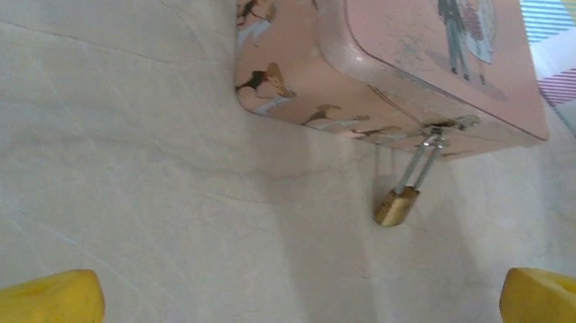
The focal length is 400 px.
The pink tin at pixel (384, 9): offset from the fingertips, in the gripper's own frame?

41 mm to the right, 46 mm up, 130 mm forward.

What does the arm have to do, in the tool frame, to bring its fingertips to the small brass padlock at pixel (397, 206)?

67 mm to the right, 85 mm down, 154 mm forward.

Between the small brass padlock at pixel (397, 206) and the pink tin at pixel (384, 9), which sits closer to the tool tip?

The pink tin.

